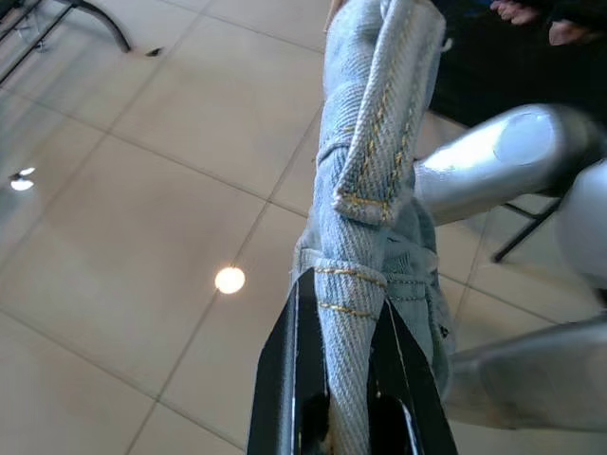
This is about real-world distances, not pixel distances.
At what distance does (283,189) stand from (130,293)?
45.9cm

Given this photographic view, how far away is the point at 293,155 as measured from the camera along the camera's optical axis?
1074 mm

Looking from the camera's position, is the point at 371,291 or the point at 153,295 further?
the point at 153,295

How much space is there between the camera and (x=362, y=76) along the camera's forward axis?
0.303ft

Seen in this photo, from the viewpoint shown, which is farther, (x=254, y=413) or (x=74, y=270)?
(x=74, y=270)

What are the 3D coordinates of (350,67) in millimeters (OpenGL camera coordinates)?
(11, 40, -98)

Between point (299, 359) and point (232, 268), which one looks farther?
point (232, 268)

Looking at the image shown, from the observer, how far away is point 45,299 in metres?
0.922

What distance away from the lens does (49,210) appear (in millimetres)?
1005

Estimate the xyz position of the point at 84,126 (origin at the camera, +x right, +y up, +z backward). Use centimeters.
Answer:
(-63.6, 28.7, -110.5)

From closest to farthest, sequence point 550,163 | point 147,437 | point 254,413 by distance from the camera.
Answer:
1. point 254,413
2. point 550,163
3. point 147,437

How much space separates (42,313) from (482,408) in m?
0.954

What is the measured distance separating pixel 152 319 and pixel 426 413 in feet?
3.110

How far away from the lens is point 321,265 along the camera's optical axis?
0.246 ft

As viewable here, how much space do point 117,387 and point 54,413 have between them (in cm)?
13.9

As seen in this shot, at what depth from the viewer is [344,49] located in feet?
0.342

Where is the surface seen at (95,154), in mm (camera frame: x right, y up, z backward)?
(-587, 198, -1070)

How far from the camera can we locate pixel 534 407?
369 mm

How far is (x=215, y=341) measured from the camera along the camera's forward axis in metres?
0.895

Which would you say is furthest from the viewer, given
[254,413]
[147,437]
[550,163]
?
[147,437]

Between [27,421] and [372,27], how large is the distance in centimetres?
107.6

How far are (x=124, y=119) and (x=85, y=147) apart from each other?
0.433 ft

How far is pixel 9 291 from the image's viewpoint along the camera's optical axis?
92.9 centimetres
